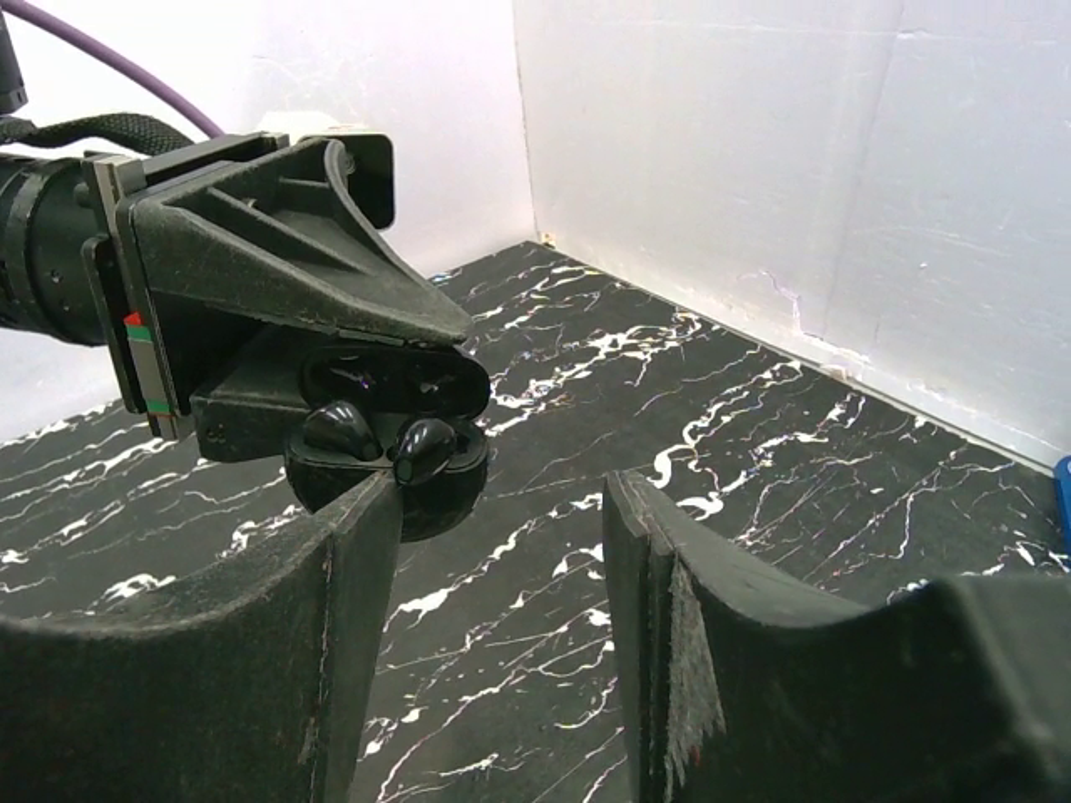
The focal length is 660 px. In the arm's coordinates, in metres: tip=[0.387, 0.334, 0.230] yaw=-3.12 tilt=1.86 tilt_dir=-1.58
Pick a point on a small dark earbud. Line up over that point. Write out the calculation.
Small dark earbud: at (337, 427)
Spot straight below the gripper: below the image
Error right in the image ~ -0.038 m
Error up in the image ~ 0.013 m
Image right, in the arm's axes = (cos(yaw), sin(yaw)) = (cos(-3.12), sin(-3.12)) = (-1.000, -0.022)
Image up, in the arm's axes = (-sin(yaw), cos(yaw)) = (0.022, -1.000)
Move = error right * image right + error up * image up = -0.038 * (-1.000, -0.022) + 0.013 * (0.022, -1.000) = (0.038, -0.012) m
Goal = tip + move = (0.387, 0.334) + (0.038, -0.012) = (0.425, 0.322) m
Length of the move = sqrt(0.038**2 + (-0.012)**2) = 0.040 m
Lined up already (within 0.02 m)? 0.040 >= 0.02, so no
